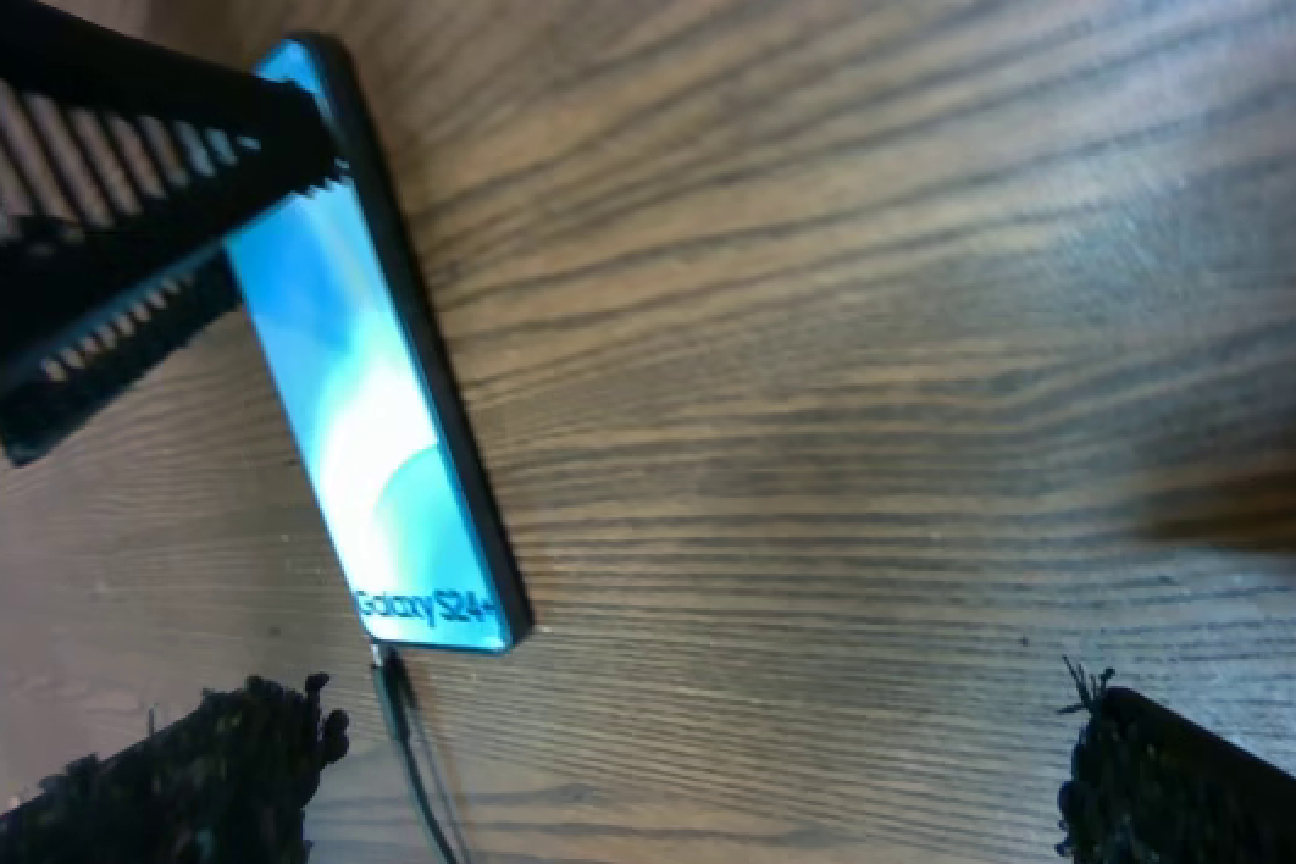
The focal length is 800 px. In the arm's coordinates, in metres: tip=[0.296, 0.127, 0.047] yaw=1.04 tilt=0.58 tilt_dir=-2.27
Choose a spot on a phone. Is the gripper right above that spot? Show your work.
Phone: pixel (323, 259)
Spot straight below the gripper: (880, 545)
Offset right in the image ≈ -0.147 m
Offset up in the image ≈ 0.040 m
Image right, in the arm's axes = (cos(yaw), sin(yaw)) = (cos(1.04), sin(1.04)) = (0.506, 0.862)
Image up, in the arm's axes = (-sin(yaw), cos(yaw)) = (-0.862, 0.506)
Move = offset right · image right + offset up · image up = -0.147 · (0.506, 0.862) + 0.040 · (-0.862, 0.506) = (-0.109, -0.106) m
Target = tip + move = (0.296, 0.127) + (-0.109, -0.106) = (0.187, 0.021) m
Distance to move = √((-0.109)² + (-0.106)²) = 0.152 m
Lined up (within 0.02 m)? 0.152 ≥ 0.02, so no
